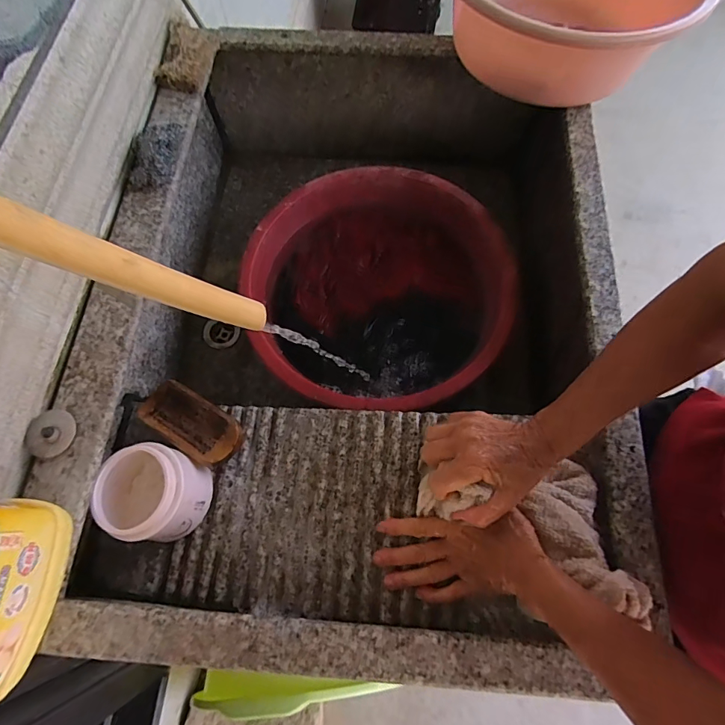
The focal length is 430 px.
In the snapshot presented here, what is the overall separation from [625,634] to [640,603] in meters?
0.07

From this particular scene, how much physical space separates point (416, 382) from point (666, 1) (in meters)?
0.81

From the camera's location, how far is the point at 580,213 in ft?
1.68

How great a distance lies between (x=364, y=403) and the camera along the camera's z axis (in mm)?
532

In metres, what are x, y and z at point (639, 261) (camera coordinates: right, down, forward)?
(0.872, -0.319, 1.341)

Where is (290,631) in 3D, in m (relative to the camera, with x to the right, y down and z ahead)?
(-0.061, 0.229, 0.362)

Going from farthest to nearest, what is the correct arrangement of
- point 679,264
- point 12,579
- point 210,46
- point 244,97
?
point 679,264
point 244,97
point 210,46
point 12,579

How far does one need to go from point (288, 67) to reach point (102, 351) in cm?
50.8

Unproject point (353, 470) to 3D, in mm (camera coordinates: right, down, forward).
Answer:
(-10, 120, 475)

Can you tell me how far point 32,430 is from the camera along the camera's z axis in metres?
0.42

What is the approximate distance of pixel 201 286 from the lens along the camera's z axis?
27.1 centimetres

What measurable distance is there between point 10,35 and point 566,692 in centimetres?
63.6

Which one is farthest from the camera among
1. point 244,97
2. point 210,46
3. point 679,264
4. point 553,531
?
point 679,264

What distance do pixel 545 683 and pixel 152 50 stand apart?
0.82 m

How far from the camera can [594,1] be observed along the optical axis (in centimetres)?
73.3

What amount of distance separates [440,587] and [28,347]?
0.46 meters

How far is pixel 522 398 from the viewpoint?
620mm

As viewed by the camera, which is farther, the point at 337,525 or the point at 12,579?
the point at 337,525

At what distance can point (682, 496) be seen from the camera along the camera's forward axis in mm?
371

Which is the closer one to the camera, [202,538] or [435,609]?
[435,609]

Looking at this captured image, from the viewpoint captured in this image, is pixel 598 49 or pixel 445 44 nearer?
pixel 598 49

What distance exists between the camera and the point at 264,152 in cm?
82.2

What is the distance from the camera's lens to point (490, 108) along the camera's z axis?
67.9 cm
